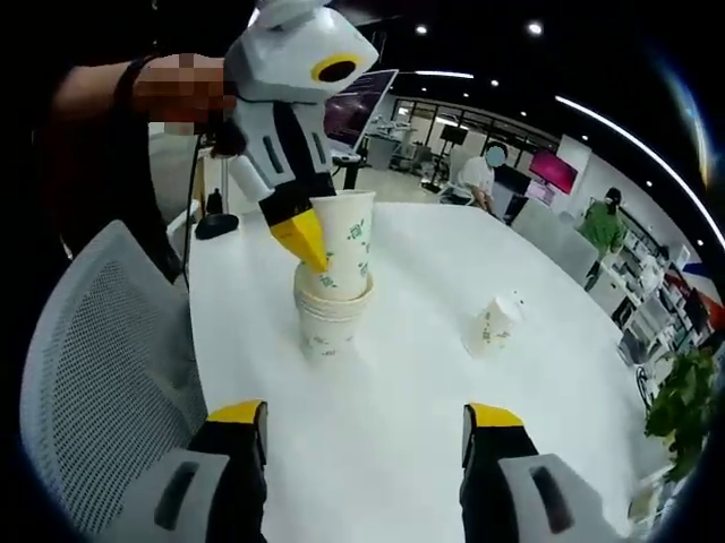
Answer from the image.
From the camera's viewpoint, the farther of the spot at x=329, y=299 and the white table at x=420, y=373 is the white table at x=420, y=373.
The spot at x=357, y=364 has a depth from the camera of 27.3 cm.
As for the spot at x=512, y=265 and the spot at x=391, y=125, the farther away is the spot at x=391, y=125.
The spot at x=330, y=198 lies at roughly 15.1 cm from the camera.
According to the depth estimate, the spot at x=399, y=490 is 16.5 cm from the camera.
